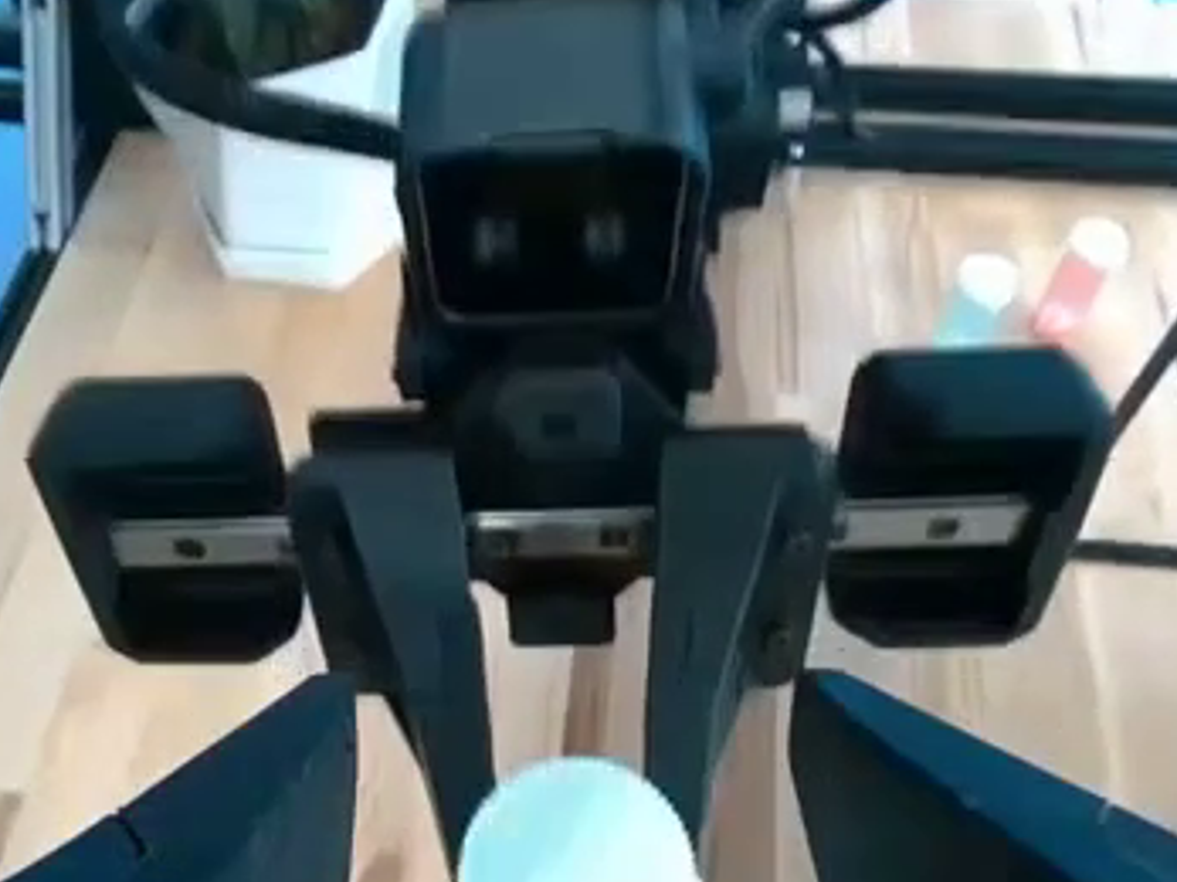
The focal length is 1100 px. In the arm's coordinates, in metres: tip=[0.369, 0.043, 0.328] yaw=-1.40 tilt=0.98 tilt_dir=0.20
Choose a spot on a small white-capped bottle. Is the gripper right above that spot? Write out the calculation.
Small white-capped bottle: pixel (574, 876)
Spot straight below the gripper: (587, 770)
Gap right in the picture ≈ -0.002 m
Gap up in the picture ≈ -0.011 m
Picture right, in the arm's axes = (cos(yaw), sin(yaw)) = (cos(-1.40), sin(-1.40)) = (0.170, -0.985)
Picture up, in the arm's axes = (-sin(yaw), cos(yaw)) = (0.985, 0.170)
Move = gap right × picture right + gap up × picture up = -0.002 × (0.170, -0.985) + (-0.011) × (0.985, 0.170) = (-0.011, 0.000) m
Target = tip + move = (0.369, 0.043) + (-0.011, 0.000) = (0.358, 0.043) m
Length of the move = √((-0.011)² + 0.000²) = 0.011 m
Lined up (within 0.02 m)? 0.011 < 0.02, so yes
